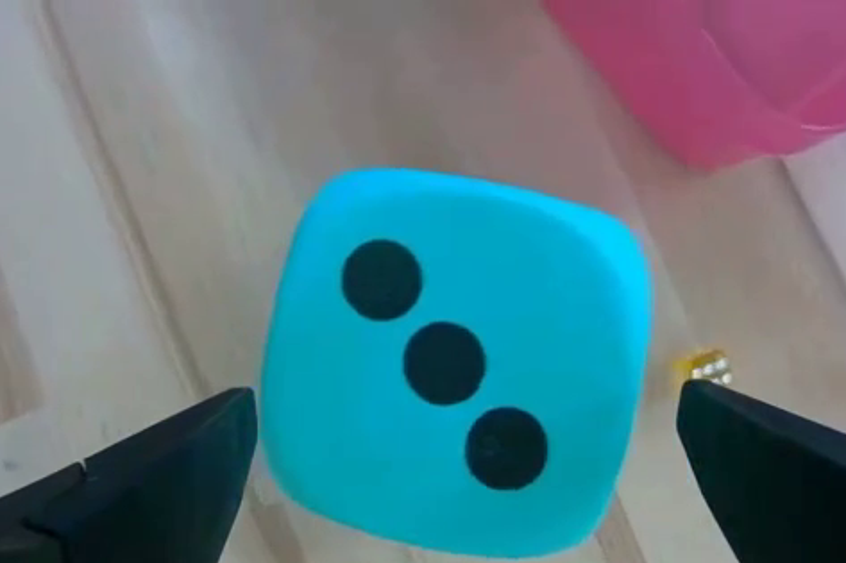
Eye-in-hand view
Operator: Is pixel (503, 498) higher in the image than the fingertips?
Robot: Nope
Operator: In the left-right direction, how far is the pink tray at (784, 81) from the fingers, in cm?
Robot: 11 to the right
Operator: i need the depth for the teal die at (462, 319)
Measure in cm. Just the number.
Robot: 12
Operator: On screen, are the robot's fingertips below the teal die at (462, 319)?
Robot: Yep
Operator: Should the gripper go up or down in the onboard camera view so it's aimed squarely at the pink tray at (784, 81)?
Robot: up
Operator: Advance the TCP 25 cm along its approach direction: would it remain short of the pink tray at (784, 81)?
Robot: Nope
